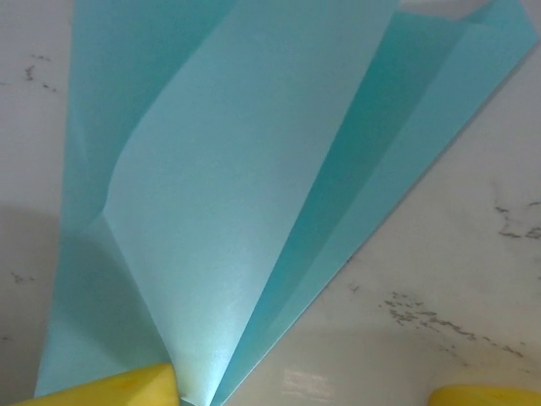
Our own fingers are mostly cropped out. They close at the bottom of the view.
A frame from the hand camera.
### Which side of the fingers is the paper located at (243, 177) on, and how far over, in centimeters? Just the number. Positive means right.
-1.4

